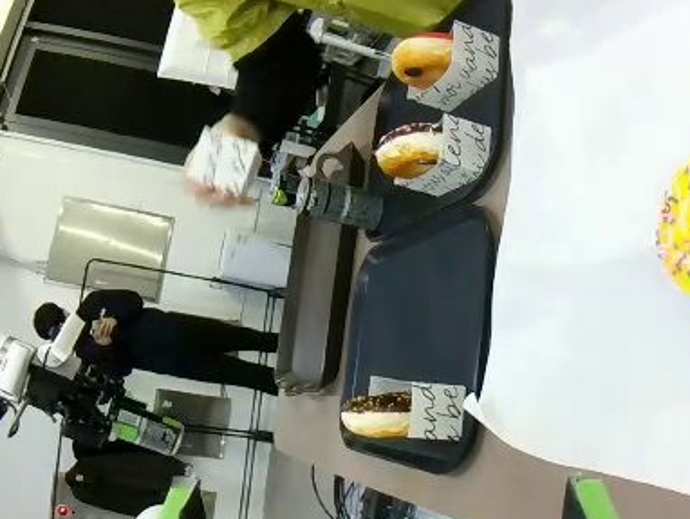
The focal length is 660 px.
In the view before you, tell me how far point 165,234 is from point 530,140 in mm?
3788

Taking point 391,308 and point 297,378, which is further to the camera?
point 297,378

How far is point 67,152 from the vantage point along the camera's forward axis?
3.945 meters

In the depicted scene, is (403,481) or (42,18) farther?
(42,18)

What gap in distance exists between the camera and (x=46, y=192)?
3.864m

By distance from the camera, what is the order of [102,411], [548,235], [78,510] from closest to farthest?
[548,235]
[102,411]
[78,510]

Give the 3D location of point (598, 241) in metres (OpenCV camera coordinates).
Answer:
(0.161, -0.013, 0.398)

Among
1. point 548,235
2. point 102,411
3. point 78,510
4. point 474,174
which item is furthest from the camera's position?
point 78,510

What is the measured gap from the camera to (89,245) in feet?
12.777

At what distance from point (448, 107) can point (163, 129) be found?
151.70 inches

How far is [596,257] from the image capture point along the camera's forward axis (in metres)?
0.393

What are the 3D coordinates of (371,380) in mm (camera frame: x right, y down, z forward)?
(28, 130, 702)

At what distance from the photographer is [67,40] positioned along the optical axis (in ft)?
13.292

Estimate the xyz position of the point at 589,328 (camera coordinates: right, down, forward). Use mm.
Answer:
(153, 41, 391)

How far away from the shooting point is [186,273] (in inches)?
159.26

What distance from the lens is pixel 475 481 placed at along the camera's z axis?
0.511 meters

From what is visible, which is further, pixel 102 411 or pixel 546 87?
pixel 102 411

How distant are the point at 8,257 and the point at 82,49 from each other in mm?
1470

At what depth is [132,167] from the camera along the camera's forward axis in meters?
4.059

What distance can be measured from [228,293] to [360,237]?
337.3 cm

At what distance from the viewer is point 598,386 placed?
37.1 cm

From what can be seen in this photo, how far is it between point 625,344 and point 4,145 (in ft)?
13.985

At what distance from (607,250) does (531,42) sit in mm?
195
